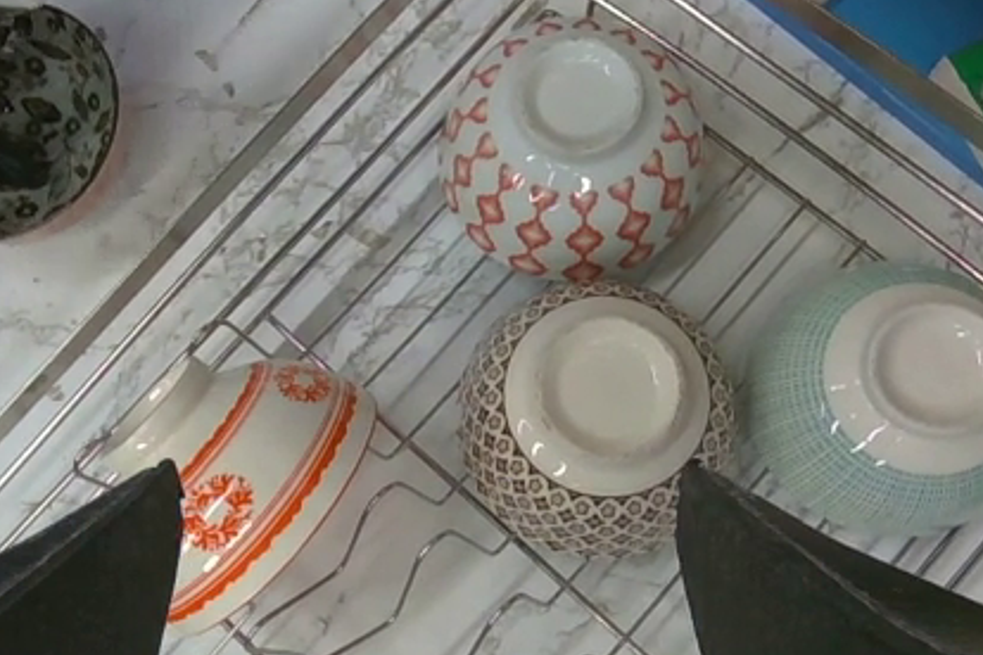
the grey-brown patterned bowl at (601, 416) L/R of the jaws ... right
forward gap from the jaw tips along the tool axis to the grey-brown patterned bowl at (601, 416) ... 11.8 centimeters
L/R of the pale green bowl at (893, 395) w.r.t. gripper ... right
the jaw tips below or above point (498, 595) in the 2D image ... above
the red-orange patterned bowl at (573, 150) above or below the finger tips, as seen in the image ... above
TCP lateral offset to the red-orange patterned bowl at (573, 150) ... 5.5 centimeters right
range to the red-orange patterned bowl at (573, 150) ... 35.5 centimeters
